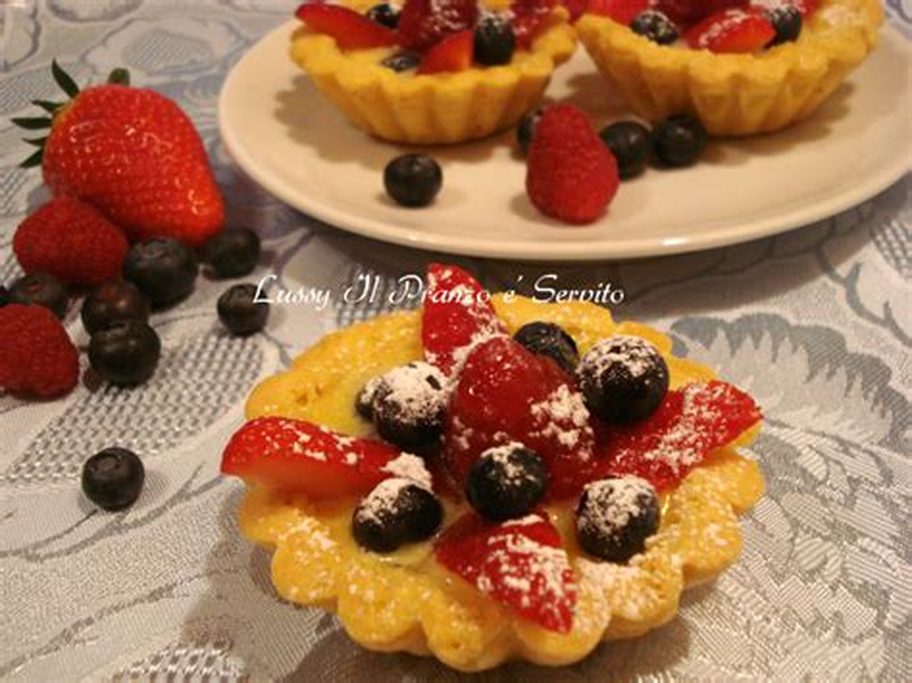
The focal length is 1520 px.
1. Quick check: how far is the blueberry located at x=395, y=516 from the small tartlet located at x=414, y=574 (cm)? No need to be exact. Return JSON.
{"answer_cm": 1}
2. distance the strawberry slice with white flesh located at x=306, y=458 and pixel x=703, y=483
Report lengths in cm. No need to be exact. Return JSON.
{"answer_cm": 6}
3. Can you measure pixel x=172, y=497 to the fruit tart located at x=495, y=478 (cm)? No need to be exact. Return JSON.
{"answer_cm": 9}
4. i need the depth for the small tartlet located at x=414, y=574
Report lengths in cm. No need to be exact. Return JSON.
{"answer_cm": 24}
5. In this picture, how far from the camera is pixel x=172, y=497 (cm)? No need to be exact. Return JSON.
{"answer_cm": 30}
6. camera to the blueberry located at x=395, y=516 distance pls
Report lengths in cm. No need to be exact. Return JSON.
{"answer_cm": 24}
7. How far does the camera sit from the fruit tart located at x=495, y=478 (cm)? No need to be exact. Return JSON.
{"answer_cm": 23}
